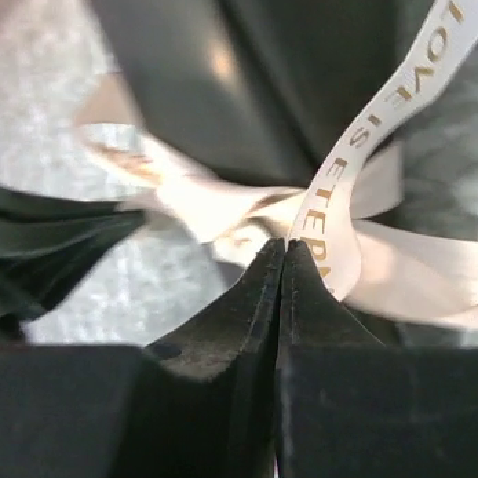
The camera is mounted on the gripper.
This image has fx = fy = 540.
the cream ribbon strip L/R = Right.
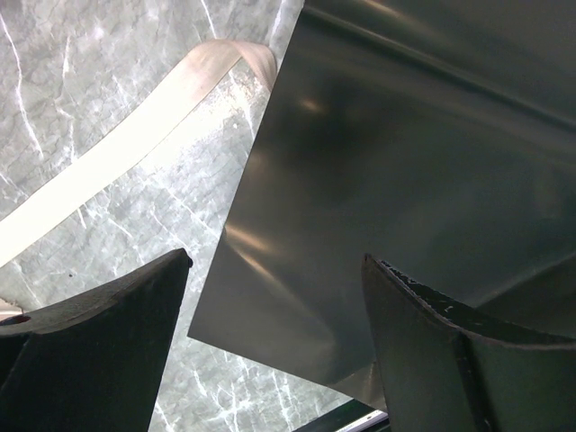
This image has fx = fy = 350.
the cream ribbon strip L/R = Left.
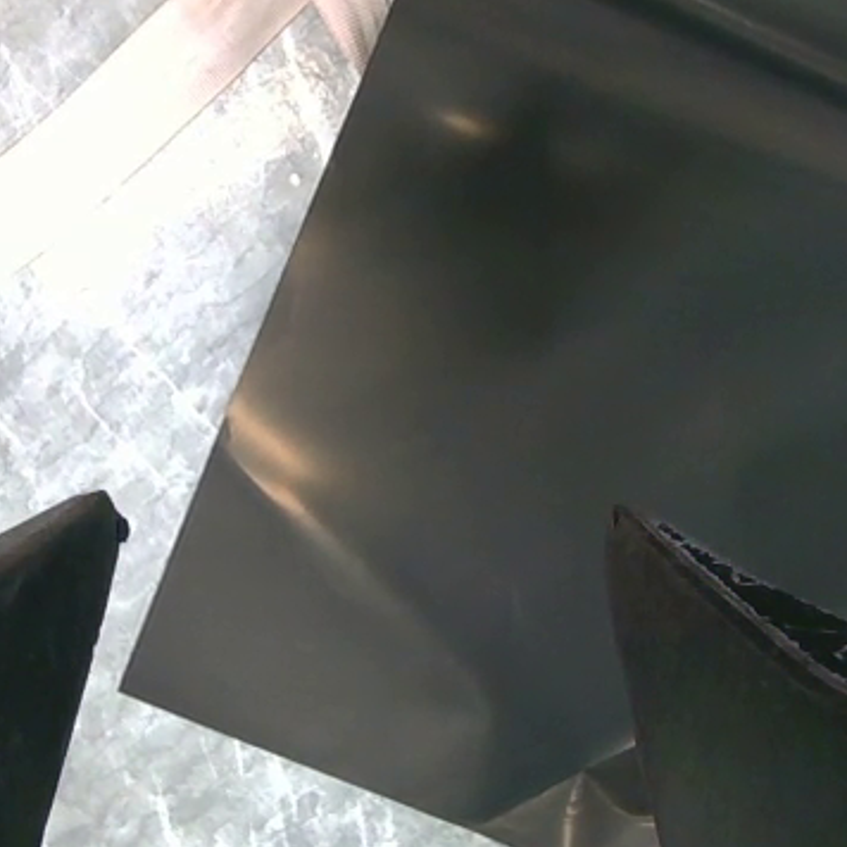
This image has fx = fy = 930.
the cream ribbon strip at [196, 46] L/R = Left.
